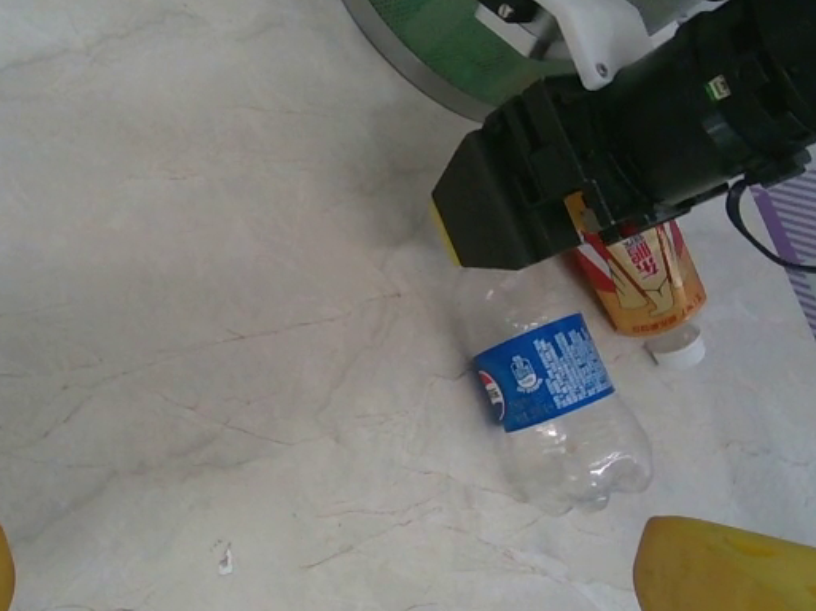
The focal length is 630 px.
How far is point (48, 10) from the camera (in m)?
0.284
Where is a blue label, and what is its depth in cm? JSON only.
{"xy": [546, 373], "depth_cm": 29.0}
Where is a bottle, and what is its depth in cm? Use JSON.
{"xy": [575, 447], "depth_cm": 28.8}
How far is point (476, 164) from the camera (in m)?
0.255
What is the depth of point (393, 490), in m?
0.283
